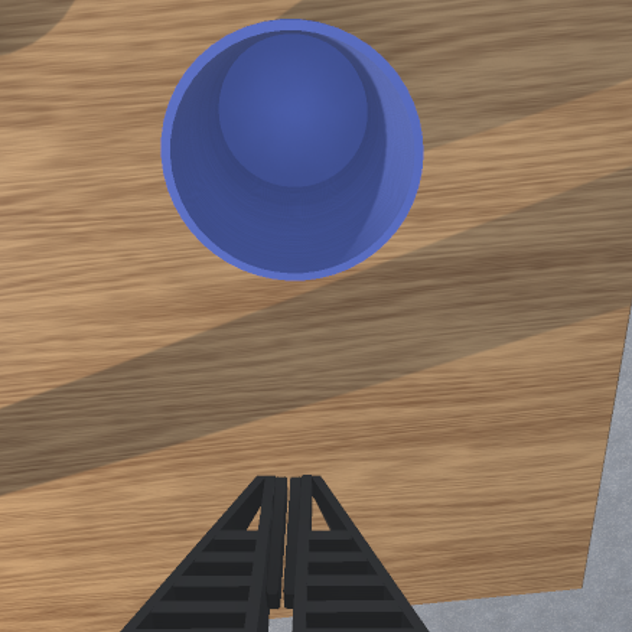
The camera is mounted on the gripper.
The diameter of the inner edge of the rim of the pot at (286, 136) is 0.10 meters.
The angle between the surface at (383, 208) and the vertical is 6°.
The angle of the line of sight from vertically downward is 29°.
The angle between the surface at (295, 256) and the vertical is 6°.
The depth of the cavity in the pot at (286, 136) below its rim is 0.08 meters.
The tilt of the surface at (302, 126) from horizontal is 0°.
